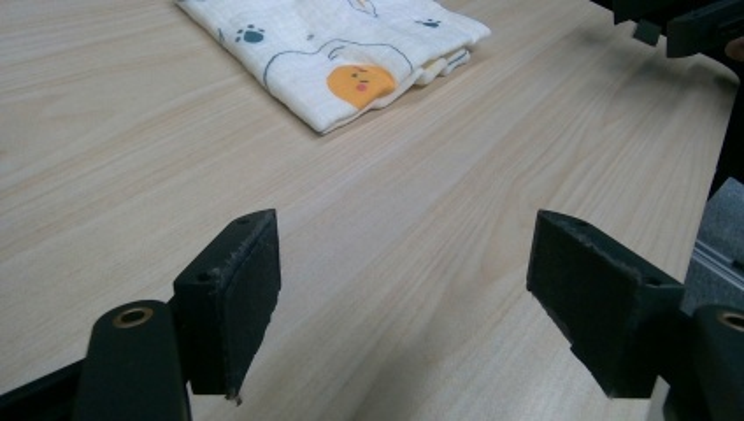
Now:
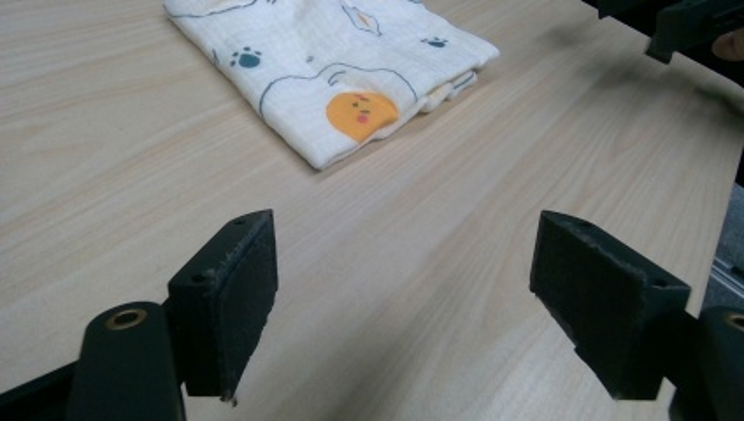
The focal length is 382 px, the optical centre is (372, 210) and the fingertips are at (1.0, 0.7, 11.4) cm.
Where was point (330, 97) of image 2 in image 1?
[331, 69]
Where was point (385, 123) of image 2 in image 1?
[383, 92]
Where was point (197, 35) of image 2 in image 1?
[203, 17]
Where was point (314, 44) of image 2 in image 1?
[314, 23]
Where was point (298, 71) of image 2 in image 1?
[299, 47]
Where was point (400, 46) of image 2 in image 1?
[396, 25]
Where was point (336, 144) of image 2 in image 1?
[337, 110]
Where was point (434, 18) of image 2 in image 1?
[428, 2]
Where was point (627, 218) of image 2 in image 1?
[615, 181]
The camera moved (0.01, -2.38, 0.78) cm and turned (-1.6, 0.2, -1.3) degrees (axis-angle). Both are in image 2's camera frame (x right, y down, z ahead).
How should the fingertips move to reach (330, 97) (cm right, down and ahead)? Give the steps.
Match in image 1: (331, 69)
Lens distortion: small
Corrected for the turn = (331, 69) rotated by (1.6, -0.2, 1.3) degrees = (333, 56)
Disparity in y = 56 - 97 = -41 px
Pixels from centre = 56 - 210 = -154 px
Depth = (focal length * move down - pixels from centre * move ahead) / disparity = (382 * (-2.38) - (-154) * 0.78) / (-41) = (-909.16 - (-120.12)) / (-41) = -789.04 / (-41) = 19.2 cm
Right of the camera = (x - centre x) * depth / focal length = (330 - 372) * 19.2 / 382 = -2.1 cm
Down from the camera = (y - centre y) * depth / focal length = (97 - 210) * 19.2 / 382 = -5.7 cm
From the fingertips = (right, down, depth) - fingertips = (-2.1, -5.7, 19.2) - (1.0, 0.7, 11.4) = (-3.1, -6.4, 7.8) cm
Between the fingers? no
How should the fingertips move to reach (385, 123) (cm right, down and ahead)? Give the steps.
Match in image 1: (383, 92)
Lens distortion: small
Corrected for the turn = (383, 92) rotated by (1.6, -0.2, 1.3) degrees = (385, 80)
Disparity in y = 80 - 123 = -43 px
Pixels from centre = 80 - 210 = -130 px
Depth = (focal length * move down - pixels from centre * move ahead) / disparity = (382 * (-2.38) - (-130) * 0.78) / (-43) = (-909.16 - (-101.4)) / (-43) = -807.76 / (-43) = 18.8 cm
Right of the camera = (x - centre x) * depth / focal length = (385 - 372) * 18.8 / 382 = 0.6 cm
Down from the camera = (y - centre y) * depth / focal length = (123 - 210) * 18.8 / 382 = -4.3 cm
From the fingertips = (right, down, depth) - fingertips = (0.6, -4.3, 18.8) - (1.0, 0.7, 11.4) = (-0.4, -5.0, 7.4) cm
Between the fingers? no
